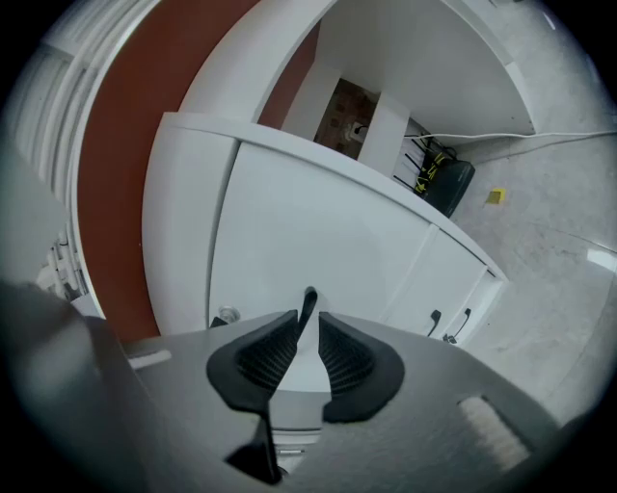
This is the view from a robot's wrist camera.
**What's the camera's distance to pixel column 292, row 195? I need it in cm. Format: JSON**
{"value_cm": 10.4}

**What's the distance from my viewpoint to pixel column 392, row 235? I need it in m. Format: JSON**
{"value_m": 0.113}

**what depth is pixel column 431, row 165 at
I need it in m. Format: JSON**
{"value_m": 0.542}

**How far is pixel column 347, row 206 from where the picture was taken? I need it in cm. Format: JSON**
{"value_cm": 10.7}

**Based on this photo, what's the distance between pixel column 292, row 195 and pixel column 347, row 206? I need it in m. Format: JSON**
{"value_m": 0.042}

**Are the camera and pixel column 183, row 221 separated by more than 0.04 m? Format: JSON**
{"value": true}

